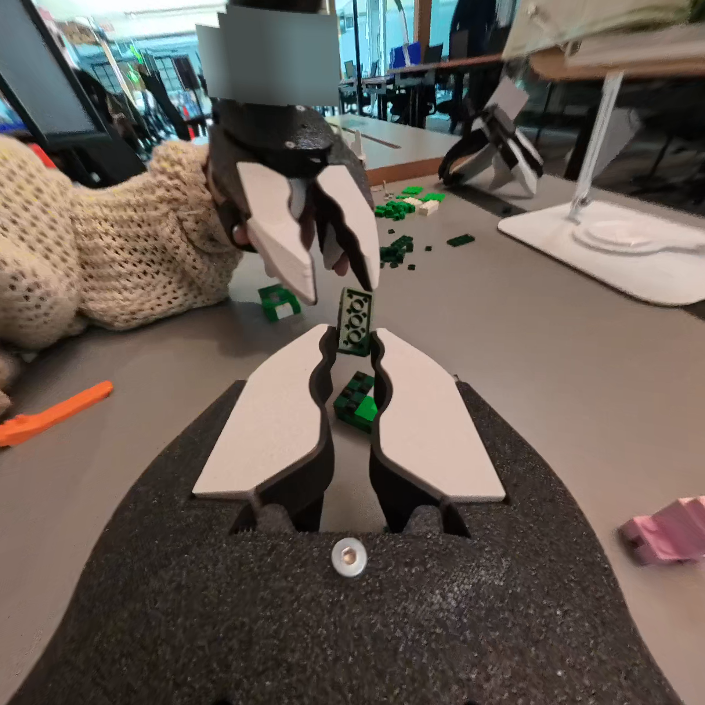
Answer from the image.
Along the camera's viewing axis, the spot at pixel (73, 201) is 26 cm out.
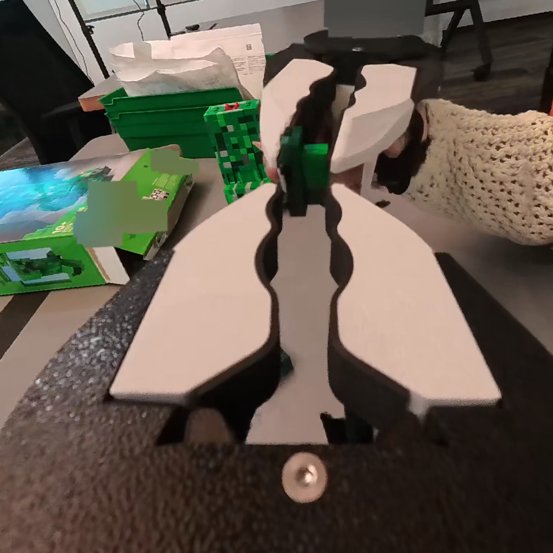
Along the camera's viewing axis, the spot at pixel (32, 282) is 47 cm out.
